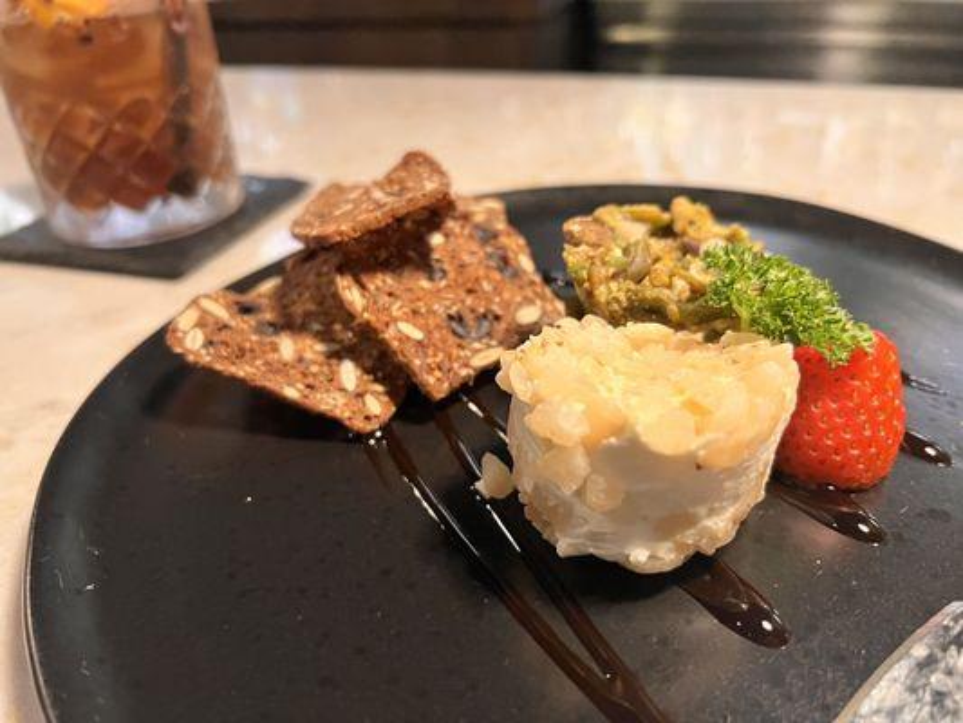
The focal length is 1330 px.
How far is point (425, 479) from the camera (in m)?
0.301
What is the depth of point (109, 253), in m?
0.424
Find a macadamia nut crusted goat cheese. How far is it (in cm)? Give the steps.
Location: (642, 436)
Endpoints: (486, 461), (790, 414)
Apparent span = √((790 - 486)² + (461 - 414)²) = 308 px
Real span ≈ 6.2 cm
Distance = focal length × real span / apparent span = 1330 × 6.2 / 308 = 26.8 cm
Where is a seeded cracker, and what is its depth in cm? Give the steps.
Location: (293, 353)
Endpoints: (181, 313), (403, 393)
Apparent span = √((403 - 181)² + (393 - 313)²) = 236 px
Real span ≈ 5.7 cm
Distance = focal length × real span / apparent span = 1330 × 5.7 / 236 = 32.1 cm
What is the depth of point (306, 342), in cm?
32.7
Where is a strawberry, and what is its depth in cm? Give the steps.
Location: (846, 418)
Endpoints: (817, 483), (882, 333)
Apparent span = √((882 - 817)² + (483 - 333)²) = 163 px
Real span ≈ 3.5 cm
Distance = focal length × real span / apparent span = 1330 × 3.5 / 163 = 28.6 cm
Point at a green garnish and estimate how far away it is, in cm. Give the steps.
Location: (783, 302)
Endpoints: (703, 259), (869, 347)
Apparent span = √((869 - 703)² + (347 - 259)²) = 188 px
Real span ≈ 4.0 cm
Distance = focal length × real span / apparent span = 1330 × 4.0 / 188 = 28.3 cm
